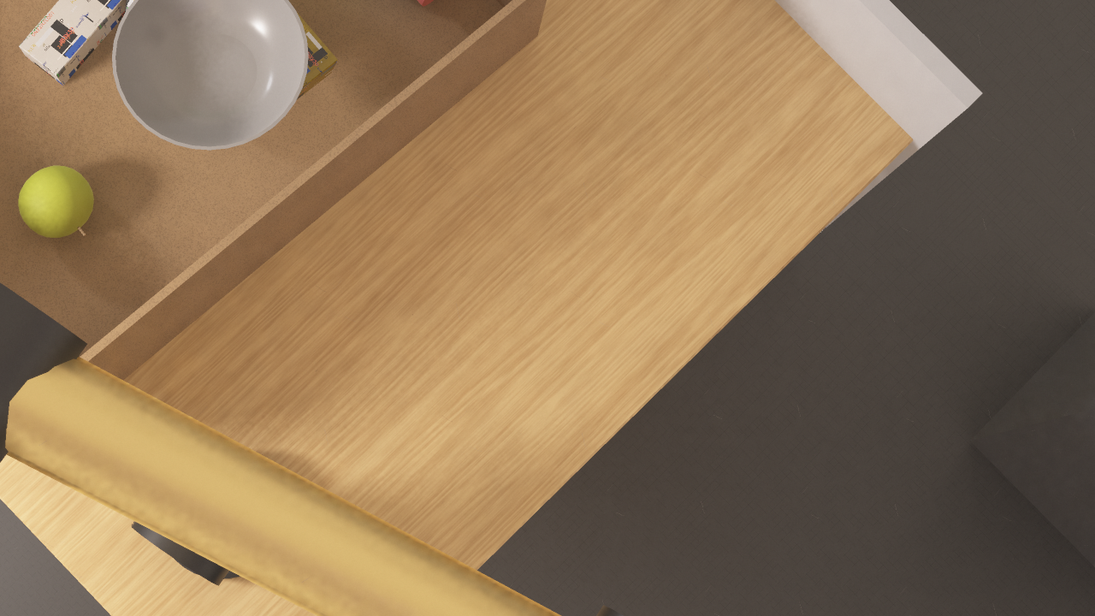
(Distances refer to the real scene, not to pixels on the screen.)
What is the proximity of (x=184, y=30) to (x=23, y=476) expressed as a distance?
430mm

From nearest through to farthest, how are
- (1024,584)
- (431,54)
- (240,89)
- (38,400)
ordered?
(38,400)
(240,89)
(431,54)
(1024,584)

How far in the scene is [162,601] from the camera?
1.665 meters

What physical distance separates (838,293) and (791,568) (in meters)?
0.363

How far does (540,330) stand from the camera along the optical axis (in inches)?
68.13

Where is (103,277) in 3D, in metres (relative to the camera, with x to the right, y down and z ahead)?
(-0.410, -0.028, 1.702)

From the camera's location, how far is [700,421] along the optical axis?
7.801 feet

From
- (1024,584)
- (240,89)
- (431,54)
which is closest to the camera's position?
(240,89)

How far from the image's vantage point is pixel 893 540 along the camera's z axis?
2375 millimetres

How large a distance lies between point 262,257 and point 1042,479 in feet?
3.572

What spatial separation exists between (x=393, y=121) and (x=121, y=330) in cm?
29.9

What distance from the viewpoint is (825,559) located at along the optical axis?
236.4 centimetres

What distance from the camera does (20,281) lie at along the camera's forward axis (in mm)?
1695

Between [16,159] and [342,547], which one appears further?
[16,159]

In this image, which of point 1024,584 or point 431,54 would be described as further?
point 1024,584

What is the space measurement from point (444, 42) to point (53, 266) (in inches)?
16.60

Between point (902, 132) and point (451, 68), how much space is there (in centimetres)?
46.7

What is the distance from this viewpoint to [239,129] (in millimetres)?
1599

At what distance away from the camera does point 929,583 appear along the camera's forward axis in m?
2.370

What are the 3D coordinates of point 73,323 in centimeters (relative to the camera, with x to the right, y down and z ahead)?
(-43.6, 1.5, 169.3)

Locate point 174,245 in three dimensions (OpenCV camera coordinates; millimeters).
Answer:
(-346, -58, 1712)

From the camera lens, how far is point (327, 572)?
3.479 ft
